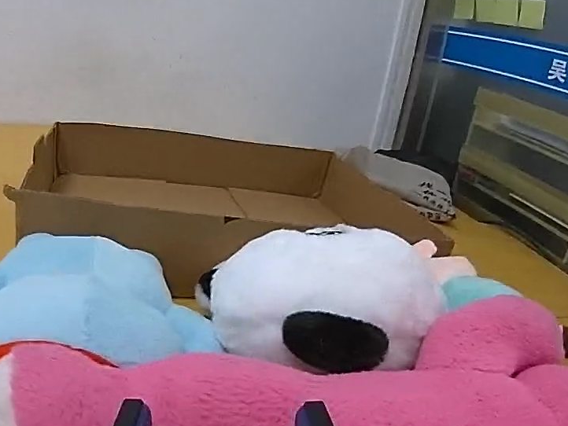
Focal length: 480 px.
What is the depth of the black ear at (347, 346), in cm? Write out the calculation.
Real size ≈ 5.6 cm
Edges: (282, 332), (385, 355)
Apparent size = √((385 − 282)² + (355 − 332)²) = 106 px
Distance = focal length × real size ÷ apparent size = 480 × 5.6 ÷ 106 = 25.4 cm
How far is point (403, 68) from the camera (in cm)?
116.4
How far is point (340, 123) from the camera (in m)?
1.213
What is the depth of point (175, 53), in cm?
102.5
